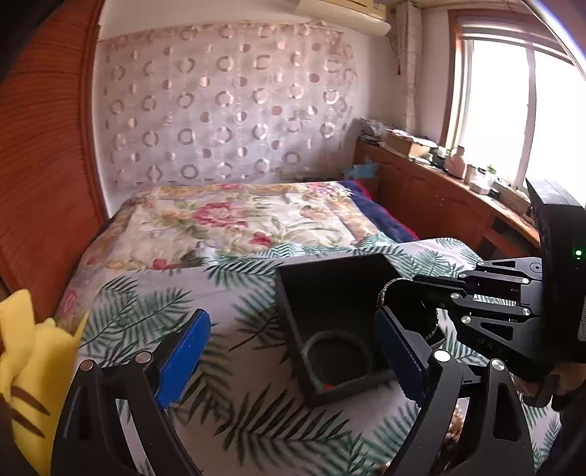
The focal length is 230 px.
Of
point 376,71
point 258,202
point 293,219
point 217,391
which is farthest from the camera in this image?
point 376,71

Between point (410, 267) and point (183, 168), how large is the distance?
1938 mm

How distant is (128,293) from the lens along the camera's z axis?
0.234 metres

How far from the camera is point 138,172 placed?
5.133 ft

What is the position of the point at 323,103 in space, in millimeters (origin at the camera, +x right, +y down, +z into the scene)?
(280, -1305, 1698)

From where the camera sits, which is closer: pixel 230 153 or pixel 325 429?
pixel 325 429

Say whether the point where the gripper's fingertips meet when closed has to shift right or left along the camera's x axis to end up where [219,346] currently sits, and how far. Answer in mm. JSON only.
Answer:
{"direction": "left", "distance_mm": 72}

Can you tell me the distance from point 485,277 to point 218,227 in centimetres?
90.3

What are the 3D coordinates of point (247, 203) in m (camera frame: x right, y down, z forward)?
(-0.235, -0.239, 1.129)

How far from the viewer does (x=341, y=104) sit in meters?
1.739

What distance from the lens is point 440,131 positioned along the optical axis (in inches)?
56.61

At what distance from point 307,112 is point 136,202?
1555 mm

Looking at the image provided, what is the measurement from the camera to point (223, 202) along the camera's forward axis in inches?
44.09

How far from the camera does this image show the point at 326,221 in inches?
40.17

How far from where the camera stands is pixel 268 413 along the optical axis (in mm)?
150

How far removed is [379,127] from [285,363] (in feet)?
7.089

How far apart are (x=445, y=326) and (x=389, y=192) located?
1.708 m

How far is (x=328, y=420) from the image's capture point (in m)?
0.147

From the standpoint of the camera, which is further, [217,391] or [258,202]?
[258,202]

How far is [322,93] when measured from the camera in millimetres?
1640

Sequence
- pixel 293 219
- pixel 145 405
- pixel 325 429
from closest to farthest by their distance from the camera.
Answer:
pixel 145 405 → pixel 325 429 → pixel 293 219

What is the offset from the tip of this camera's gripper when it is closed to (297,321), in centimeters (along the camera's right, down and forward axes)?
(0.6, 4.0, 9.3)

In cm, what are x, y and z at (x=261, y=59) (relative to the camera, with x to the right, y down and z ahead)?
(-25.4, -155.8, 134.7)

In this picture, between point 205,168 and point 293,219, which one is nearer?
point 293,219

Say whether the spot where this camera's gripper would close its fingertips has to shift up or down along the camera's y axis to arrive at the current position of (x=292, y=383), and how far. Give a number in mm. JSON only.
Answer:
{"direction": "down", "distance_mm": 85}

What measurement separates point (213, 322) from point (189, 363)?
0.148 m

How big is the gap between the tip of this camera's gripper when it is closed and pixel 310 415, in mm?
107
